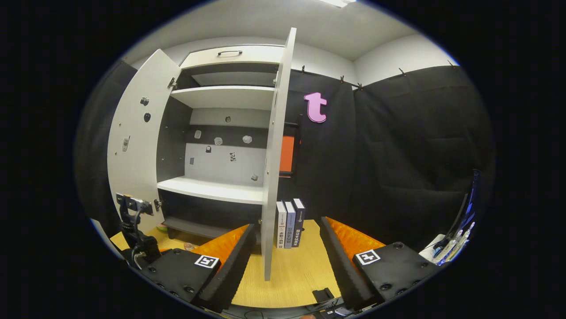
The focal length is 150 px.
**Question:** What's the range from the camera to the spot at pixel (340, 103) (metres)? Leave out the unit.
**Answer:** 1.011

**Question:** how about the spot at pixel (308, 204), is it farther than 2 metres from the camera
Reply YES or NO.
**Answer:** NO

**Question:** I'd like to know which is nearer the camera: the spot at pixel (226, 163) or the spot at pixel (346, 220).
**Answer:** spot at pixel (226, 163)

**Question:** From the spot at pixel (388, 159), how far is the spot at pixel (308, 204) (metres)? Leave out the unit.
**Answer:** 0.697

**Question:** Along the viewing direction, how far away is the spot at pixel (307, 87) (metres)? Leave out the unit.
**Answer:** 0.981

